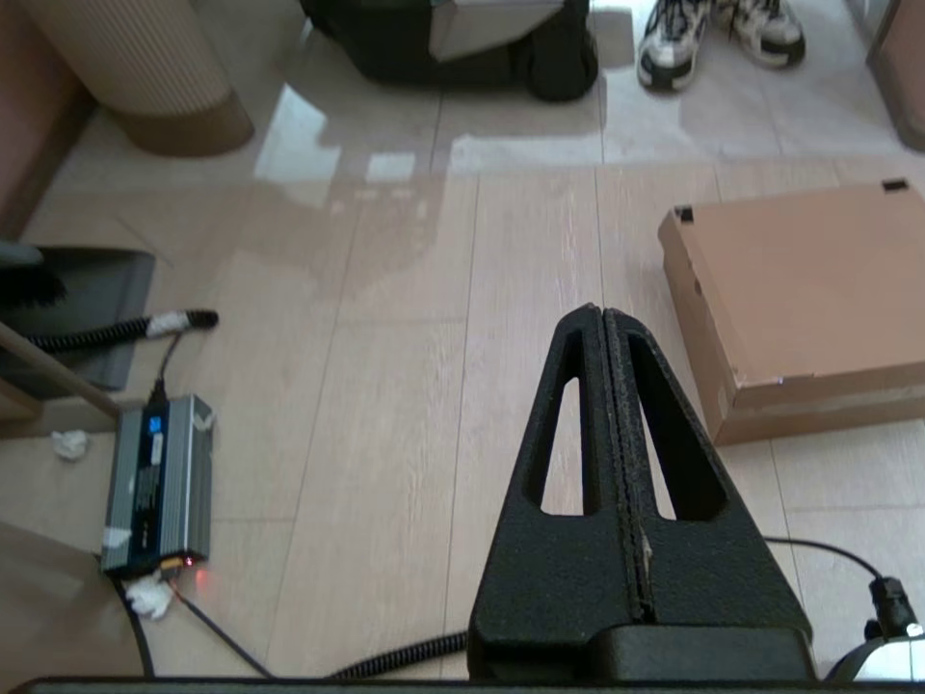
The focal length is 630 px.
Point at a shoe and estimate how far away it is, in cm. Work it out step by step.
Location: (668, 41)
Opposite edges: (644, 34), (697, 48)
Size in the image = sqrt((697 - 644)^2 + (48 - 34)^2) = 55 px
True size: about 10.5 cm
Depth = focal length * true size / size in the image = 630 * 10.5 / 55 = 120.3 cm
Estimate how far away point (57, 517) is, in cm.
82.2
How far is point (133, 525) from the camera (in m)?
0.754
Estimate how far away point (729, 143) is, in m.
1.098
